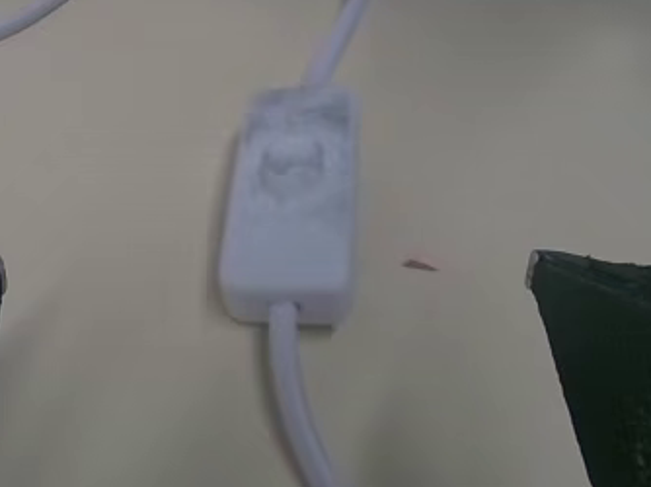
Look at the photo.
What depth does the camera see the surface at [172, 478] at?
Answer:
Around 12.8 centimetres
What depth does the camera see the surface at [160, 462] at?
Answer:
Around 12.9 centimetres
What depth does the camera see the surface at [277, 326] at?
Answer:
Around 14.6 centimetres
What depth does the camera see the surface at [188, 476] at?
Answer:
Around 12.9 centimetres
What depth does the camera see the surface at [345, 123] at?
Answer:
Around 16.9 centimetres
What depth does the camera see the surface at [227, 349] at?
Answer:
Around 14.7 centimetres
